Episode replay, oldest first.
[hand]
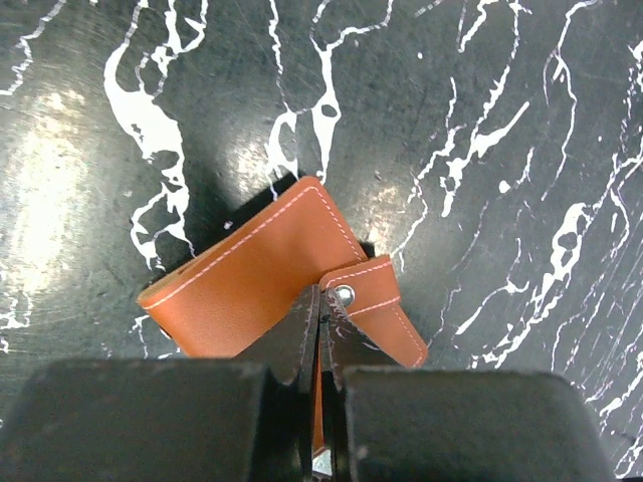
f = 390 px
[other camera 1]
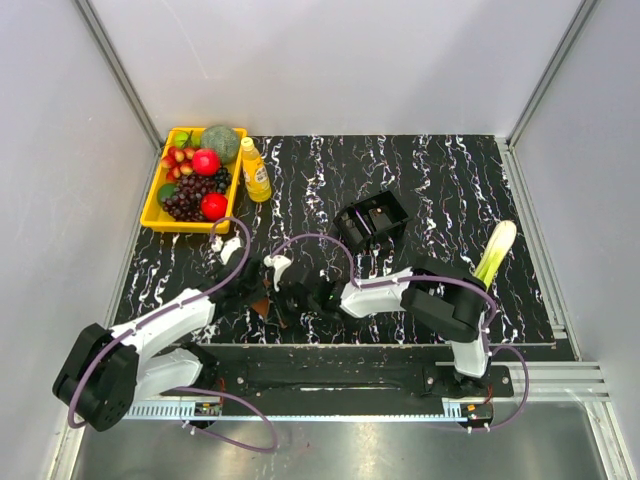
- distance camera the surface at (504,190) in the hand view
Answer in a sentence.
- The estimated depth of the surface at (504,190) in the hand view from the camera is 7.4 inches.
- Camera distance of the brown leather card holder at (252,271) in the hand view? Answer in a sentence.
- In camera coordinates, the brown leather card holder at (252,271) in the hand view has a depth of 5.6 inches.
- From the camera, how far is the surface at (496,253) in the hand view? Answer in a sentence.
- The surface at (496,253) in the hand view has a depth from the camera of 7.9 inches.
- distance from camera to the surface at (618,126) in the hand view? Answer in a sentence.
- The surface at (618,126) in the hand view appears at a camera distance of 8.0 inches.
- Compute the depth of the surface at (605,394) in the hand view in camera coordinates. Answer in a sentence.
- Measured from the camera, the surface at (605,394) in the hand view is 11.1 inches away.
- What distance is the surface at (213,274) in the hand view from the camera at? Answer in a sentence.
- The surface at (213,274) in the hand view appears at a camera distance of 5.4 inches.
